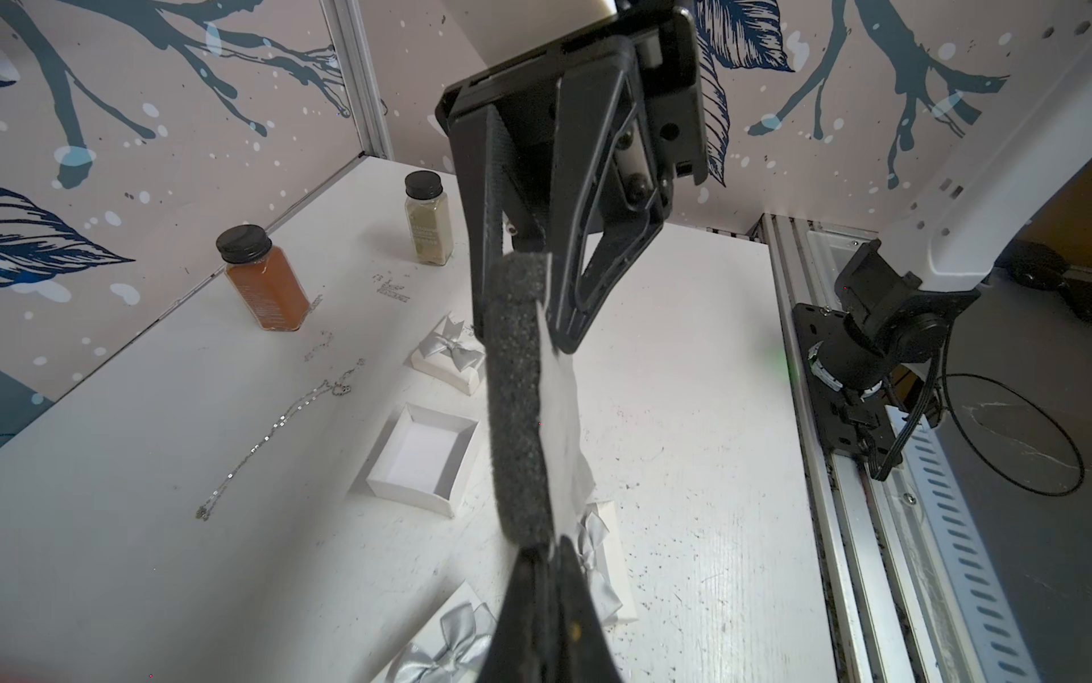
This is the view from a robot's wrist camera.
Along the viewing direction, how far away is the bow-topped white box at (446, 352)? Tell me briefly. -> Around 40.5 centimetres.
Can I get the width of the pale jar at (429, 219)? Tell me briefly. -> Best guess: 5.1 centimetres.
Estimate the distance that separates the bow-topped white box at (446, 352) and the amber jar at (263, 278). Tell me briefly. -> Around 19.2 centimetres, point to point.
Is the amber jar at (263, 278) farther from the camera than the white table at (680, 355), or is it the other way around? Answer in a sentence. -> The white table is further.
